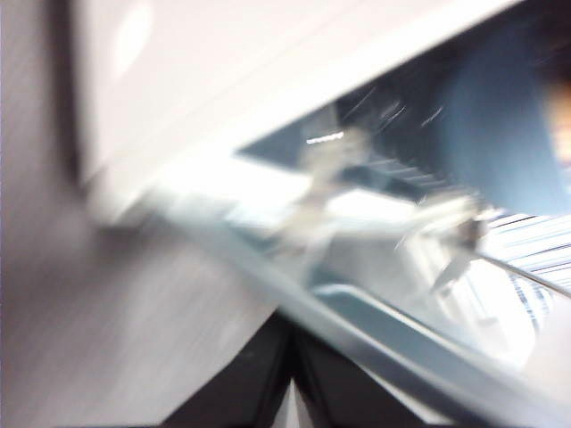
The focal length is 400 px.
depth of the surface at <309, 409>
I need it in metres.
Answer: 0.085 m
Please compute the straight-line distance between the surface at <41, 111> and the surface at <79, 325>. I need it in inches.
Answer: 3.6 in
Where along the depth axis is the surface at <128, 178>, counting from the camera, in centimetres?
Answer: 13.8 cm
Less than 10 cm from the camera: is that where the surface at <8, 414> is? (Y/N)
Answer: N
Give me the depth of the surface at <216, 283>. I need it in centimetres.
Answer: 22.5 cm
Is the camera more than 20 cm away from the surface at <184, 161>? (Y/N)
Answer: N
